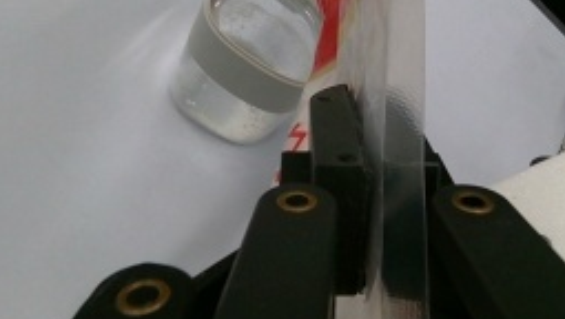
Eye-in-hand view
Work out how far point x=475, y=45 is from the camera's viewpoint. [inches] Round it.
16
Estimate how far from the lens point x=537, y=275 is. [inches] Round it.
2
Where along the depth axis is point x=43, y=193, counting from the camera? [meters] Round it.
0.27
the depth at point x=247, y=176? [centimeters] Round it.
31
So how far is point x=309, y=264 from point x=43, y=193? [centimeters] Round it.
25
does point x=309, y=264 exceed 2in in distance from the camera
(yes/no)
Yes.
